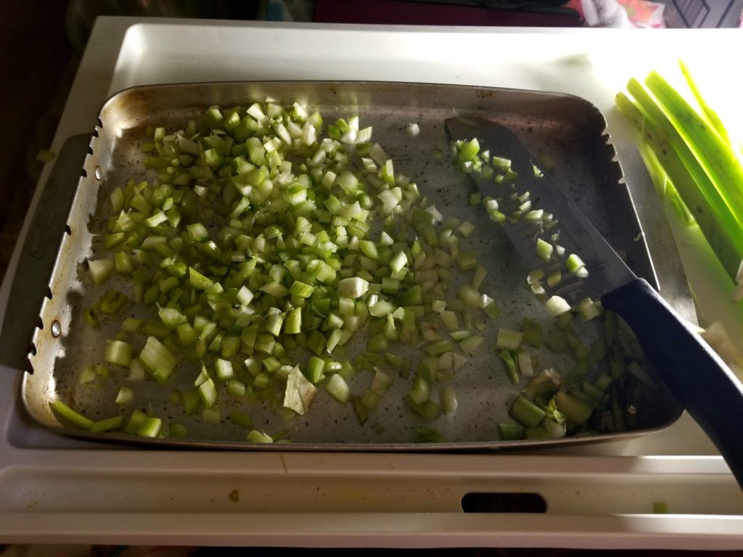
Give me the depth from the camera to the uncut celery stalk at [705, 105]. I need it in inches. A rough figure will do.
19
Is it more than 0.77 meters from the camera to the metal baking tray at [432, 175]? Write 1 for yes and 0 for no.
0
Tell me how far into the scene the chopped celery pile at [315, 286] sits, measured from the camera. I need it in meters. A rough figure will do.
0.45
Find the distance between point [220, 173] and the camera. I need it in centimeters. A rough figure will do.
48
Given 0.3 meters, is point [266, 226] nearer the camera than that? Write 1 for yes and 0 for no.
0
